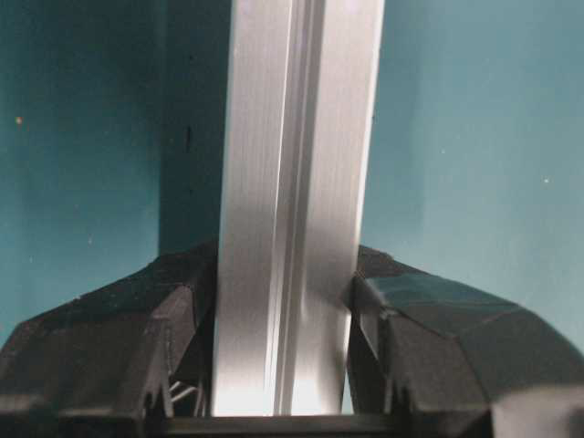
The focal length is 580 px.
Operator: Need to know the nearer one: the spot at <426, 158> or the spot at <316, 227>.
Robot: the spot at <316, 227>
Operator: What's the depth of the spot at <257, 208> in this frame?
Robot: approx. 120 mm
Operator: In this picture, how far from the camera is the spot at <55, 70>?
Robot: approx. 169 mm
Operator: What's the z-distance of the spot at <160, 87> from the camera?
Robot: approx. 170 mm
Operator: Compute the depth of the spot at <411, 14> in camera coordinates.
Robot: approx. 175 mm
